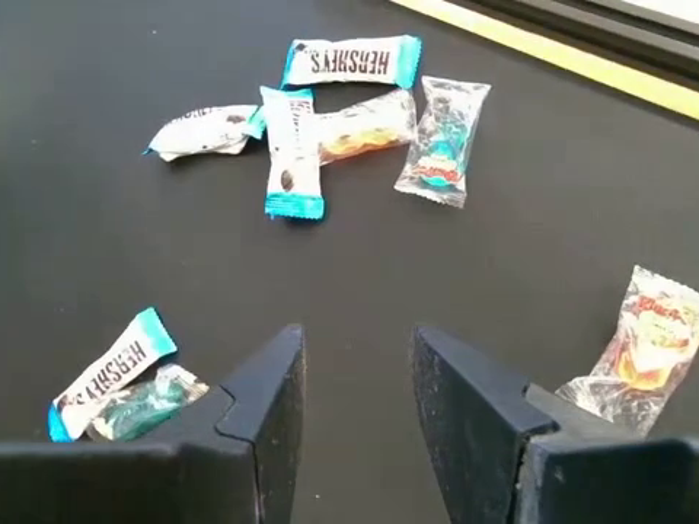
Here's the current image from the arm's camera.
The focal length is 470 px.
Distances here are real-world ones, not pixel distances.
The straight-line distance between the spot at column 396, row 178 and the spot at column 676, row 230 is 5.5 inches.
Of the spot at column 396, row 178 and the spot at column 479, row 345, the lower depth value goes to the spot at column 479, row 345.
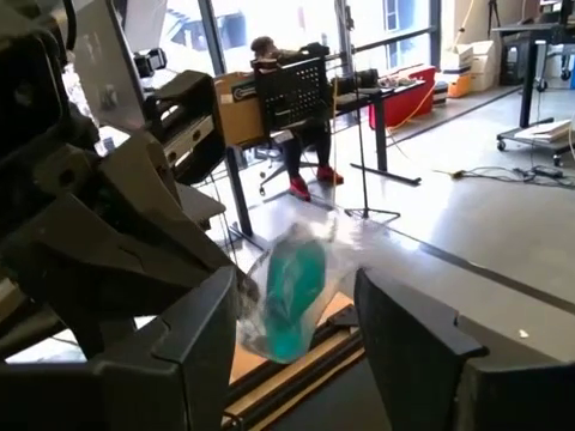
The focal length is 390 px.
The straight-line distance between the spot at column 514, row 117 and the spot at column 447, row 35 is 65.8 inches.
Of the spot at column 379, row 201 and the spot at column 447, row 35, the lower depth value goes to the spot at column 379, row 201.
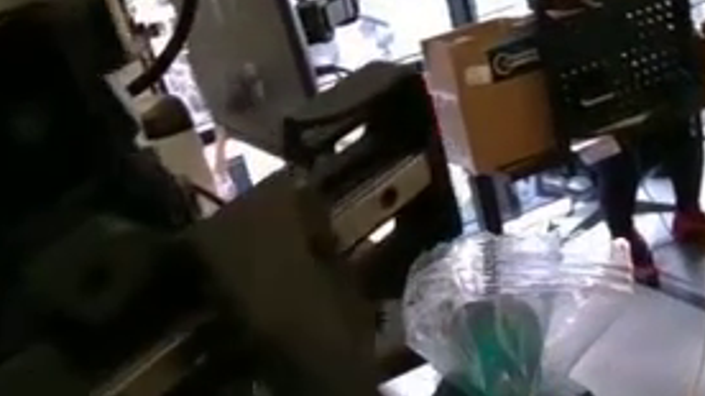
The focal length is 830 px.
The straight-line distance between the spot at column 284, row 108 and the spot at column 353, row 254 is 28.9 inches.
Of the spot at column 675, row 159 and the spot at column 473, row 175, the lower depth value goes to the spot at column 473, row 175.
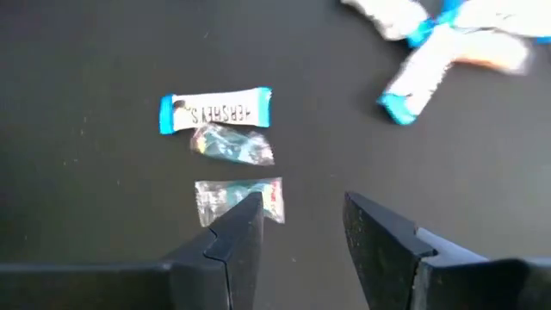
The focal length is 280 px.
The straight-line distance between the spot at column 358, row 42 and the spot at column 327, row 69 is 1.4 inches.
